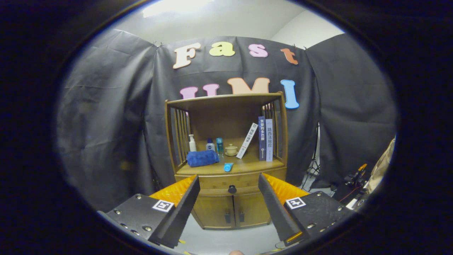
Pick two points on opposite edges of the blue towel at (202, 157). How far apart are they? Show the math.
Physical span ≈ 16.9 cm
Edge pixels: (187, 159), (218, 157)
Span in pixels = √((218 - 187)² + (159 - 157)²) = 31 px
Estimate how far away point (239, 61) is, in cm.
86.3
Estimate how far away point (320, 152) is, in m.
0.981
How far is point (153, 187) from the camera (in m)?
0.666
